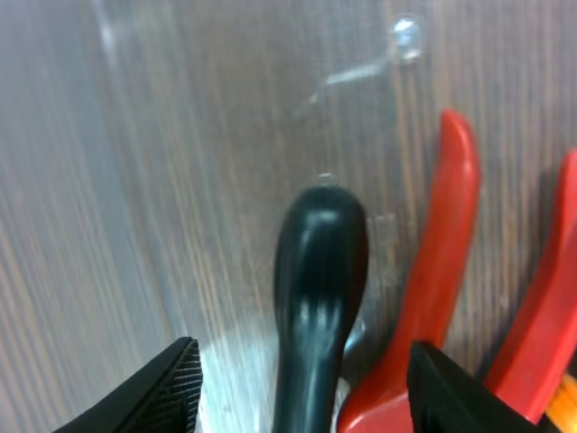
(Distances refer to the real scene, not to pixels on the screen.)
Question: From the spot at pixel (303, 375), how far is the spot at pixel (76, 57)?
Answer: 10.4 cm.

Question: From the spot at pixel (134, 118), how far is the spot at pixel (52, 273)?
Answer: 5.9 cm.

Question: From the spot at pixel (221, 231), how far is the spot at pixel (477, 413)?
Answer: 8.0 cm.

